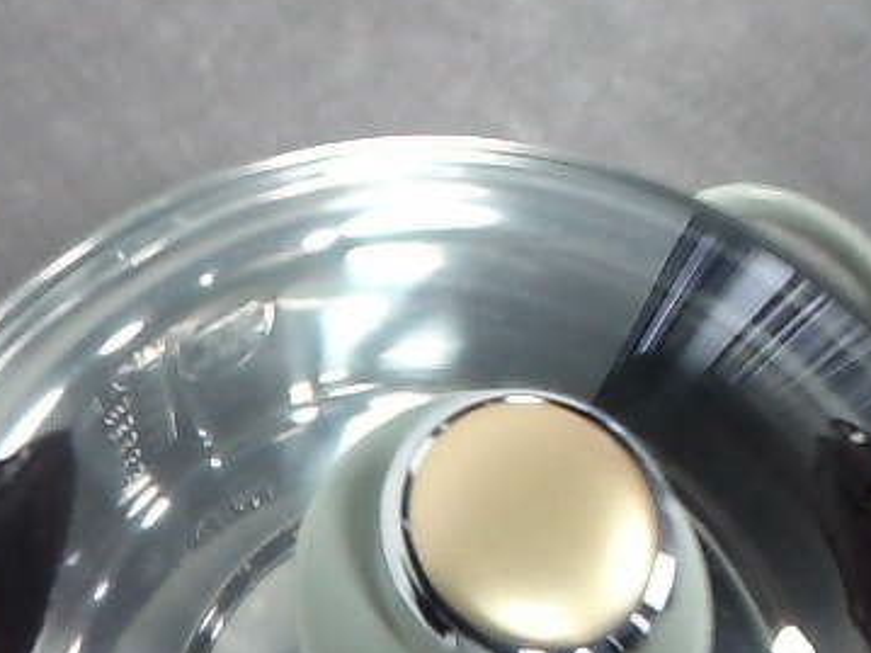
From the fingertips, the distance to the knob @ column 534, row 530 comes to 45 mm.
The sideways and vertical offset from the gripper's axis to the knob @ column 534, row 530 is 13 mm right and 31 mm down.
